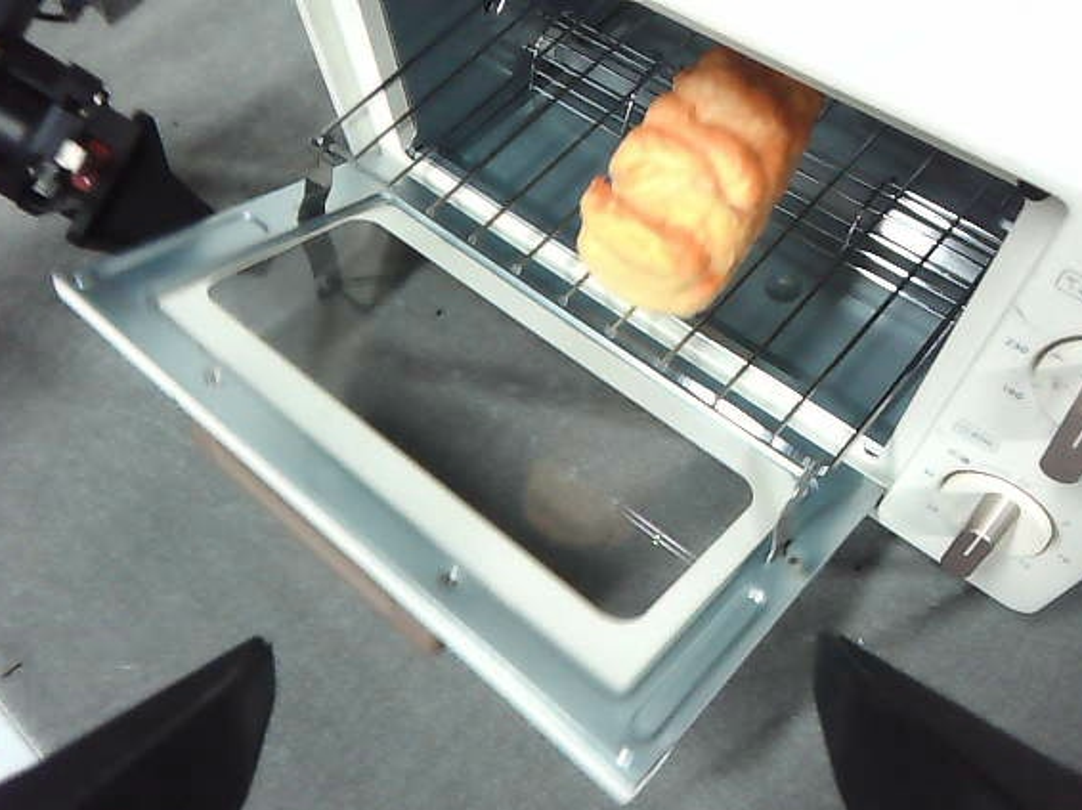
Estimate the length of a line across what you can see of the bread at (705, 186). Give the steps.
Real size: about 5.9 cm
Edges: (630, 134), (762, 225)
Apparent size = sqrt((762 - 630)^2 + (225 - 134)^2) = 160 px
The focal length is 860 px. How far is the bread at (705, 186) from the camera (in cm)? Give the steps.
Distance from the camera = focal length * real size / apparent size = 860 * 5.9 / 160 = 31.7 cm
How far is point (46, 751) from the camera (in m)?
0.35
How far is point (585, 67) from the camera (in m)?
0.46
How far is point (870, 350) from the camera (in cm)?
39.5
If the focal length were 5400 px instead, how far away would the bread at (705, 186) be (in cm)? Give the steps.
Distance from the camera = focal length * real size / apparent size = 5400 * 5.9 / 160 = 199.1 cm
